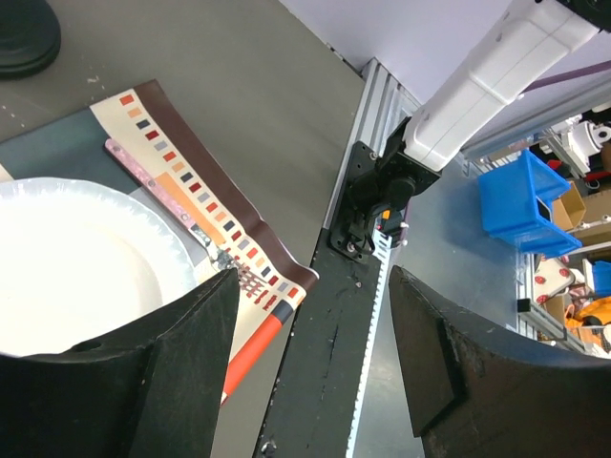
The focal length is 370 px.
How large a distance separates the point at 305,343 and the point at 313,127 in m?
0.309

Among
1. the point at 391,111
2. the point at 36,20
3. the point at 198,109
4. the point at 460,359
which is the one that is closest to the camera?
the point at 460,359

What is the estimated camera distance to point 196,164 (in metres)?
0.419

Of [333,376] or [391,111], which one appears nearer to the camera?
[333,376]

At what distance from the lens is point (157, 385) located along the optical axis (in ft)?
0.243

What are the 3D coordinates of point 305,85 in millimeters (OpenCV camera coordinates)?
(-7, -222, 572)

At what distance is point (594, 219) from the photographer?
3.023 metres

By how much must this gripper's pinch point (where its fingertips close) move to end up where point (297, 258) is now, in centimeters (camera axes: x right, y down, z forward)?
(-1.7, 1.7, 32.3)

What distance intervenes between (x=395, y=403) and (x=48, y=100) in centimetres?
53.1

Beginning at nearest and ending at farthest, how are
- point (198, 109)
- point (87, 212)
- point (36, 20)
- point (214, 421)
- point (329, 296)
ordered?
point (214, 421) → point (87, 212) → point (36, 20) → point (198, 109) → point (329, 296)

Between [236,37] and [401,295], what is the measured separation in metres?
0.496

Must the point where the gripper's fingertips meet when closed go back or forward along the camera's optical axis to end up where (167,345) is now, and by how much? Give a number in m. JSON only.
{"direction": "back", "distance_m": 0.070}

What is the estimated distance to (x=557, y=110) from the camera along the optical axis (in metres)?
0.675

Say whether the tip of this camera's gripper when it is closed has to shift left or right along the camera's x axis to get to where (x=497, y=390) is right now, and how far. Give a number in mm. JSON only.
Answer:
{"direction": "right", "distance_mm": 30}

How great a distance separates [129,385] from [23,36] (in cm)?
40.4

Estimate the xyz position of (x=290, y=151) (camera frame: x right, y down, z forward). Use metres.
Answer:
(-0.027, -0.108, 0.514)

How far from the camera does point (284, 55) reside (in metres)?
0.561

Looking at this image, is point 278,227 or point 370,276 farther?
point 370,276

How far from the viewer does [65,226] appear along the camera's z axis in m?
0.304

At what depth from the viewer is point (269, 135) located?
49.9cm

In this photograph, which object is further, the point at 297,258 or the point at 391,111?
the point at 391,111

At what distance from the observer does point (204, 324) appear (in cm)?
10.5

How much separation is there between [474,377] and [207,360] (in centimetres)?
7.2

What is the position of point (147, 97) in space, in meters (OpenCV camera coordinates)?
(-0.177, -0.143, 0.402)

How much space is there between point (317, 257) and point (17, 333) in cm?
31.6

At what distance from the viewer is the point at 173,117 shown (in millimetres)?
417

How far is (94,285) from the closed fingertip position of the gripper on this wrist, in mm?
248
